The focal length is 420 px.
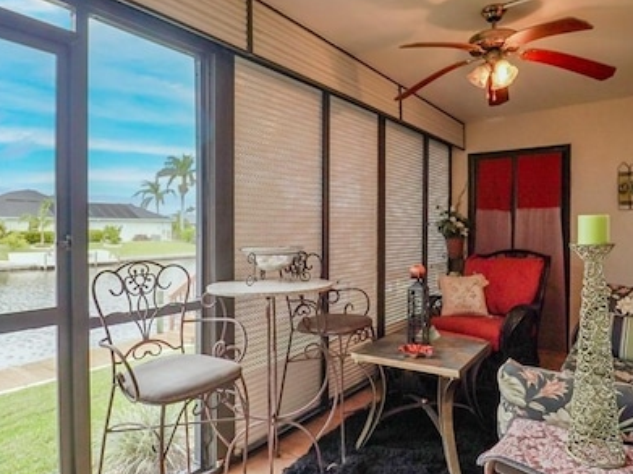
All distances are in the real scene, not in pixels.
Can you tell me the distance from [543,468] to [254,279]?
62.7 inches

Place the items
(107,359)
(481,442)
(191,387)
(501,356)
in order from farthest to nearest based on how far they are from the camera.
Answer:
(501,356), (481,442), (107,359), (191,387)

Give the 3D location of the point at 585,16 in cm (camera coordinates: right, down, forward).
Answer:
(161, -131, 236)

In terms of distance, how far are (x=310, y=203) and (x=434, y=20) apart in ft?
4.49

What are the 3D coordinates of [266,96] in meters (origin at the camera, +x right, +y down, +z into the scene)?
(-0.29, -0.84, 2.53)

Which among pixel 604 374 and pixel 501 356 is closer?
pixel 604 374

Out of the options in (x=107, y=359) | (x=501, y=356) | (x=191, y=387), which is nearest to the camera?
(x=191, y=387)

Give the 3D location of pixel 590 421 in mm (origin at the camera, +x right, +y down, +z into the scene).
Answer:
(680, 456, 993)

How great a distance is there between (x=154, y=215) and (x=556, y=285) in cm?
383

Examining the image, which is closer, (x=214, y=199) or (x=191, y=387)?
(x=191, y=387)

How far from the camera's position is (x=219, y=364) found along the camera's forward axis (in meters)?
1.73

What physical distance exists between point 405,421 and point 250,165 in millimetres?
1849

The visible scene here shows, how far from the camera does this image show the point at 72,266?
1.79 m

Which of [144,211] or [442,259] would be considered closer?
[144,211]

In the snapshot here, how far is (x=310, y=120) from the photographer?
2849 mm

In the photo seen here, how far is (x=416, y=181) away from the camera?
4.12 meters

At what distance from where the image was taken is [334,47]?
2.91m

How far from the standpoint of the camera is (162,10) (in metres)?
1.93

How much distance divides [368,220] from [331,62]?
4.04ft

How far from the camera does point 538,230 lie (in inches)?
167

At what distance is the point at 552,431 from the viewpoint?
1134mm

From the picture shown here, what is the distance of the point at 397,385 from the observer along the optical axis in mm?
2934

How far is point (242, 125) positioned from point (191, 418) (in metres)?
1.59
